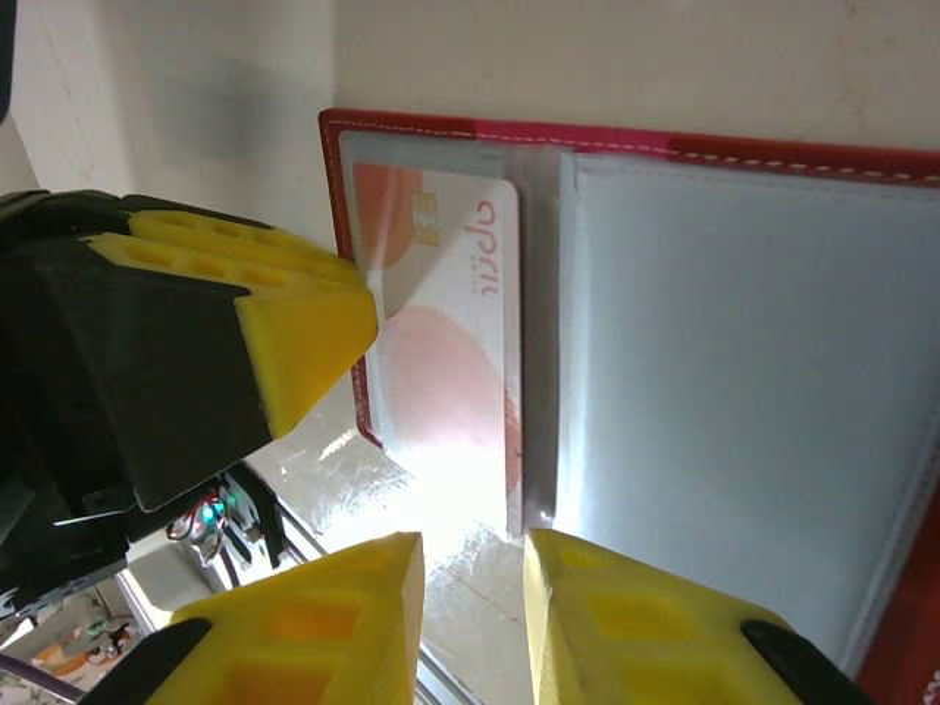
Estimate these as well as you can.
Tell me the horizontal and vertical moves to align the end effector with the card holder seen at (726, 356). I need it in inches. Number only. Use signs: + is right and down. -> (+1.5, -1.2)
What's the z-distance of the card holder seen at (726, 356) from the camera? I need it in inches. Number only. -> 3.5
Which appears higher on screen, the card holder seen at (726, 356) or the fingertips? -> the card holder seen at (726, 356)
